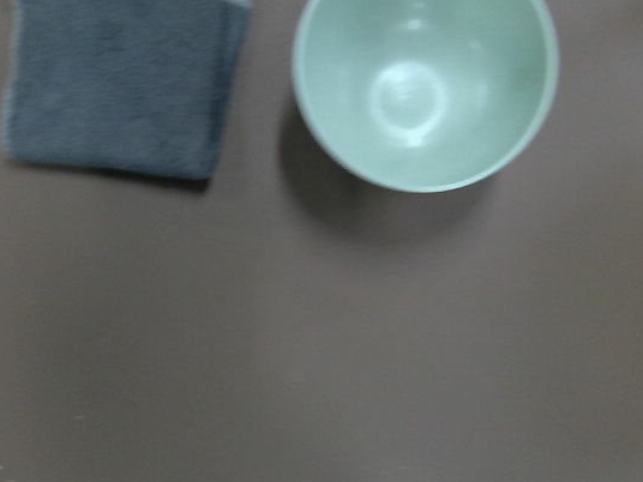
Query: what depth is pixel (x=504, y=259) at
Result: 33.7 cm.
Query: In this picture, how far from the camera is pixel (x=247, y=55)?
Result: 33.9 cm.
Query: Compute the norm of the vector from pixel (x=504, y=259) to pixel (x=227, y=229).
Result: 16.9 cm.
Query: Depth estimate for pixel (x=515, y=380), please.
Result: 33.3 cm.
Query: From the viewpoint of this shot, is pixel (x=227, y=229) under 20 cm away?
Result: No.
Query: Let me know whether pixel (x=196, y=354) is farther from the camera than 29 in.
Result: No.
